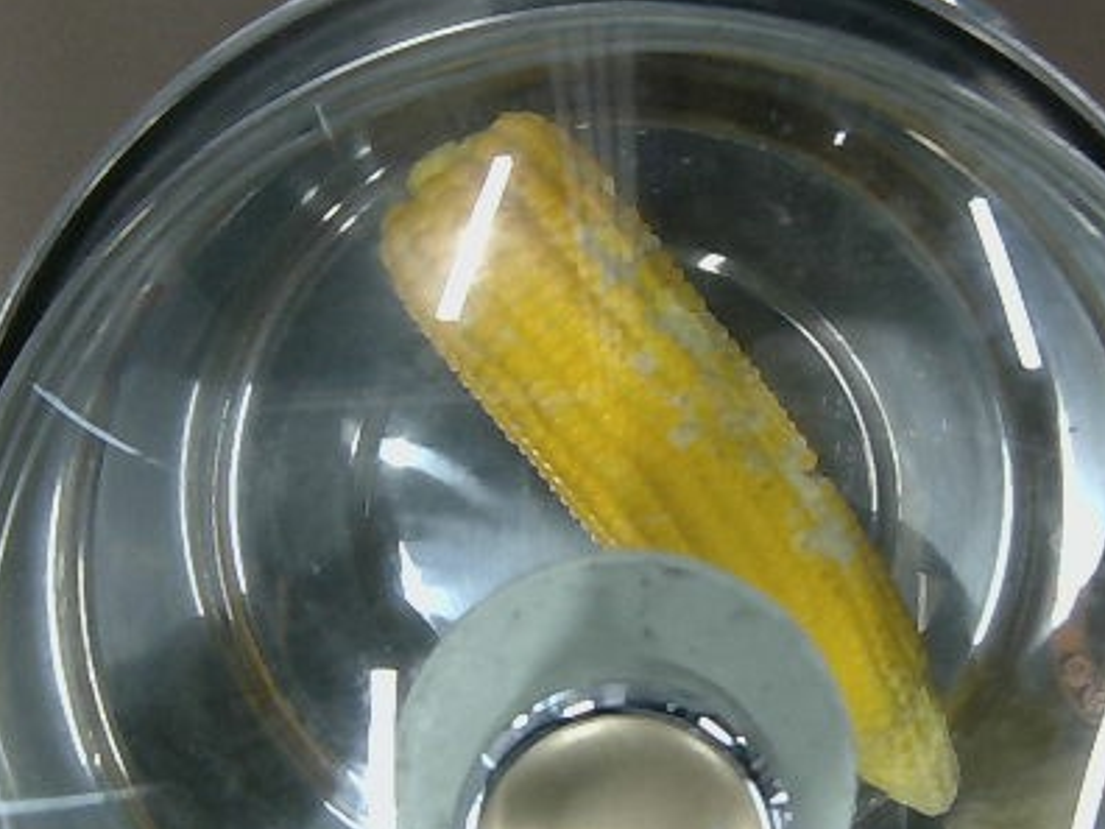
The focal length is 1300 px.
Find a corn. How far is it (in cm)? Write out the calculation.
Location: (528, 274)
Edge pixels: (436, 152), (945, 806)
Span in pixels = √((945 - 436)² + (806 - 152)²) = 829 px
Physical span ≈ 17.7 cm
Depth = focal length × physical span / span in pixels = 1300 × 17.7 / 829 = 27.8 cm
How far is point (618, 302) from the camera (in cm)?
25.7
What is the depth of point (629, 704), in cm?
16.5
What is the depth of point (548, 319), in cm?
25.5
